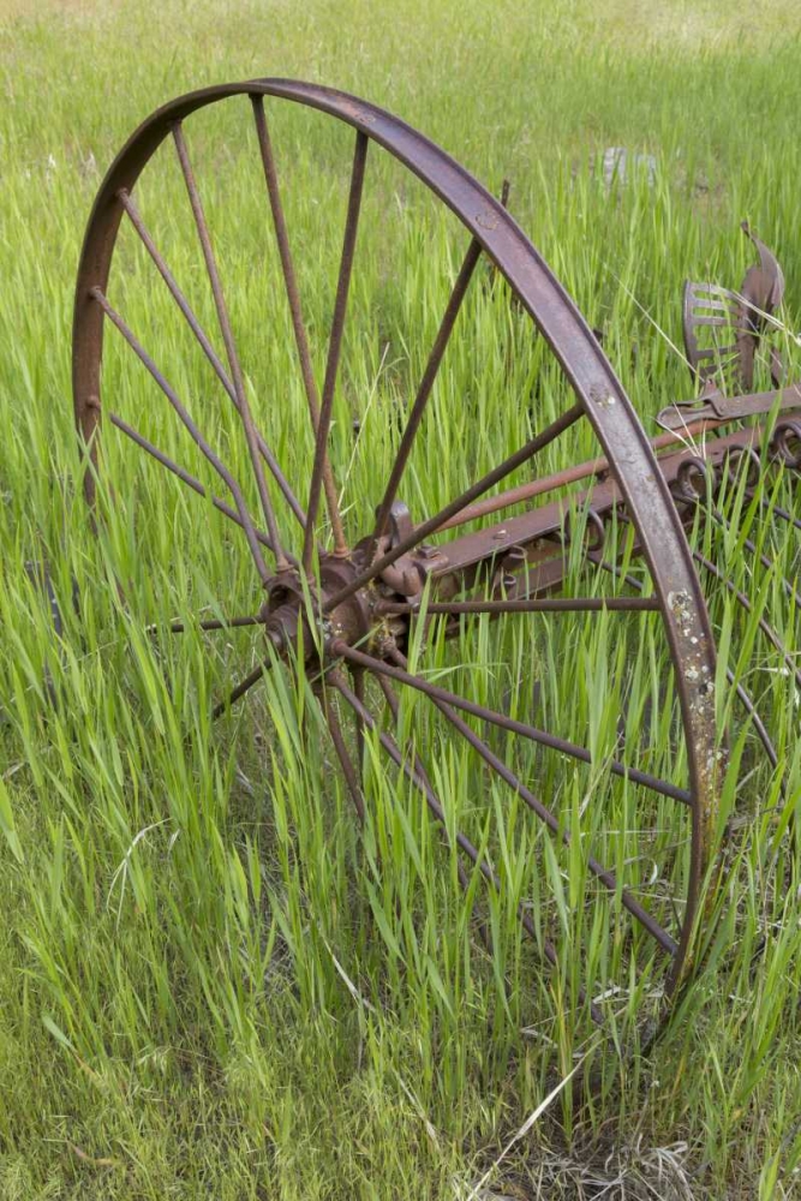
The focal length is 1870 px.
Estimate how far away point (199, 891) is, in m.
2.21
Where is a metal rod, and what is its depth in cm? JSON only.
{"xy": [294, 312], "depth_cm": 224.4}
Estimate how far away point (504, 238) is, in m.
1.99
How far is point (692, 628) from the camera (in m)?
1.93
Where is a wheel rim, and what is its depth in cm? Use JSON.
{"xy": [390, 535], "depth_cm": 230.8}
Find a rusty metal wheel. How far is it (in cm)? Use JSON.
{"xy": [398, 569], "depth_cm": 229.6}
